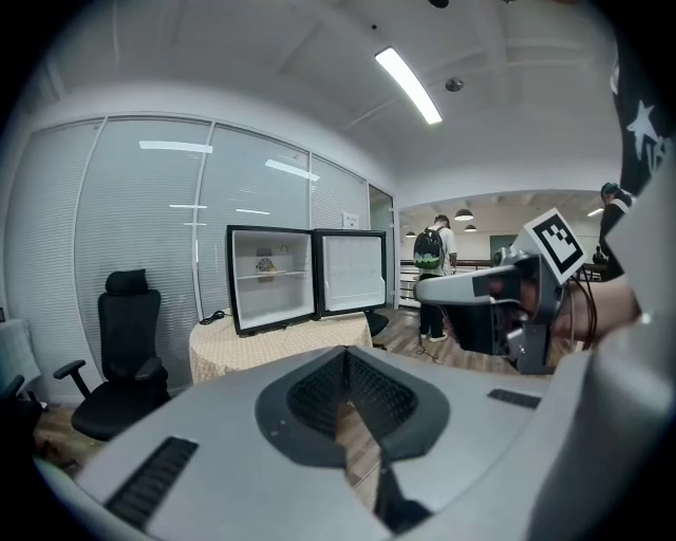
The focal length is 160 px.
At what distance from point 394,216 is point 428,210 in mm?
862

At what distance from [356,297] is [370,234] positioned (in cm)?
36.1

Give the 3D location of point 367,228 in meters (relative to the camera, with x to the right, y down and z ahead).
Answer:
(0.417, -0.648, 2.434)

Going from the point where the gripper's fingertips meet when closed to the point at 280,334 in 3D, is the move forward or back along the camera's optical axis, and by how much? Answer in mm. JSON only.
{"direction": "forward", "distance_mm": 559}

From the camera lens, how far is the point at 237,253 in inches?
29.64

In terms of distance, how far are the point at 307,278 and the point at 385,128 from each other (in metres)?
3.485

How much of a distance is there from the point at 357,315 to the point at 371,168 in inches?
102.52

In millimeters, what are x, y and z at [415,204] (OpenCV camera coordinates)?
(1532, -1340, 2947)

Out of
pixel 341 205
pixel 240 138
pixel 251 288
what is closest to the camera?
pixel 251 288

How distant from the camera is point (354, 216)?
2.223 metres

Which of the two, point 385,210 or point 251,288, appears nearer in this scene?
point 251,288

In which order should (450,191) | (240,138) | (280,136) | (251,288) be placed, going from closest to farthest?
(251,288), (240,138), (280,136), (450,191)

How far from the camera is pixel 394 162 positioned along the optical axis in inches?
120.53

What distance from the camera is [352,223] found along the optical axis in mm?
2188

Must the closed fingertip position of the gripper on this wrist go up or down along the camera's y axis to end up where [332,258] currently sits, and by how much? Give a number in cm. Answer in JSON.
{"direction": "up", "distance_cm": 11.4}

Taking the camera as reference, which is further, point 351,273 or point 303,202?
point 303,202

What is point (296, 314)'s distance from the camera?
0.794m

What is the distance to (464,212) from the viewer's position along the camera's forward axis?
9.980 ft

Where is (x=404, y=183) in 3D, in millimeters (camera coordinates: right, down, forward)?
(1360, -1859, 3041)

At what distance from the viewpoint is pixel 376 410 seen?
0.241ft

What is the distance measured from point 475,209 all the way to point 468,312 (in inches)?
169.00

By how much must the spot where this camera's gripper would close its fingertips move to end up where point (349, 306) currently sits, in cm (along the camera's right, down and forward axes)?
(3.8, 14.1, 71.7)

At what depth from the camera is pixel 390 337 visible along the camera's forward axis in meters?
2.005

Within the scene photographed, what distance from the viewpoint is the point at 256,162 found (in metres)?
1.252

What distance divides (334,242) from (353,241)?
10.7 cm

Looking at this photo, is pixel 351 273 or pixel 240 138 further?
pixel 240 138

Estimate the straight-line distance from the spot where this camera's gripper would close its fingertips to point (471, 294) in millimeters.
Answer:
116
